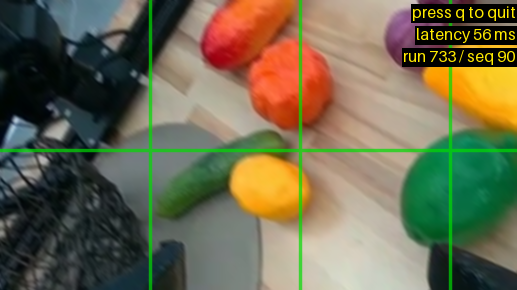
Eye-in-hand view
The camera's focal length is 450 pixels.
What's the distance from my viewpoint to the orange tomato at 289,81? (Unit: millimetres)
Approximately 376 mm.
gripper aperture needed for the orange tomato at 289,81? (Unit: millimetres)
73 mm wide.
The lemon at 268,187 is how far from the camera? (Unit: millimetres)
362 mm from the camera.
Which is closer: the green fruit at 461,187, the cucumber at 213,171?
Pretty sure it's the green fruit.
